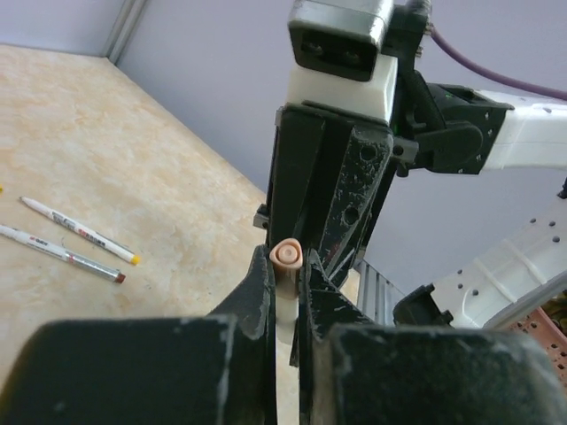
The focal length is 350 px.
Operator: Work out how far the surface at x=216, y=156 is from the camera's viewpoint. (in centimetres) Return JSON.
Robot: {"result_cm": 71.2}
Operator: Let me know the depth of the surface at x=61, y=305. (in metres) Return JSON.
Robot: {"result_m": 0.297}
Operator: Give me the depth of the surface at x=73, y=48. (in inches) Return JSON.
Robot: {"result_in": 26.7}
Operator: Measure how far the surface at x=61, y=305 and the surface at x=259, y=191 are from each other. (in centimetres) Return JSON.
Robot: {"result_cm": 45.9}
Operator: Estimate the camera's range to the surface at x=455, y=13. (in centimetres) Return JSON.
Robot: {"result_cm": 59.4}
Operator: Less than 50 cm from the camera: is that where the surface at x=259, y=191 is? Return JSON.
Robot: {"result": false}
